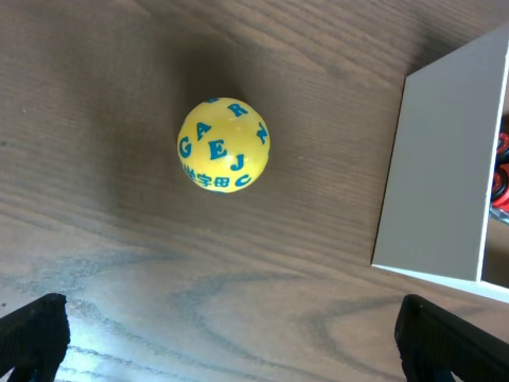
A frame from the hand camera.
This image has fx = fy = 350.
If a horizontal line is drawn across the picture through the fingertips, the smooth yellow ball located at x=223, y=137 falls above it.
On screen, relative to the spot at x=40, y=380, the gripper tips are higher.
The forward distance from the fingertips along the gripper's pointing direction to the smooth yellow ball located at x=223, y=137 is 13.8cm.
